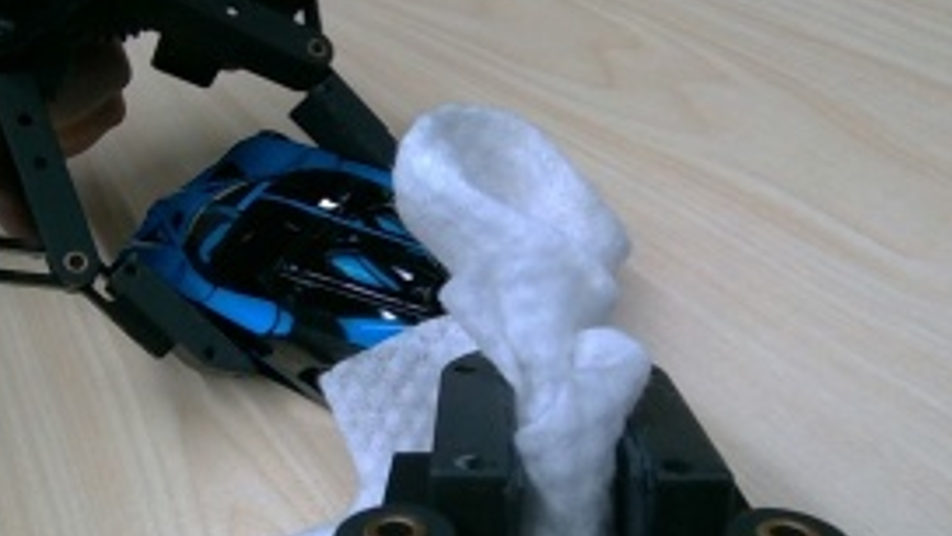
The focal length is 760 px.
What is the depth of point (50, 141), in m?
0.176
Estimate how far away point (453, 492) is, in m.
0.073
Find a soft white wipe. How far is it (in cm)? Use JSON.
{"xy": [491, 215], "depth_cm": 10.0}
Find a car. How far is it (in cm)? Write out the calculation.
Location: (278, 239)
Edges: (233, 342), (367, 167)
Span in pixels = √((367 − 233)² + (342 − 167)²) = 220 px
Real span ≈ 6.1 cm
Depth = focal length × real span / span in pixels = 760 × 6.1 / 220 = 21.1 cm
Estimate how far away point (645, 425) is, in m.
0.084
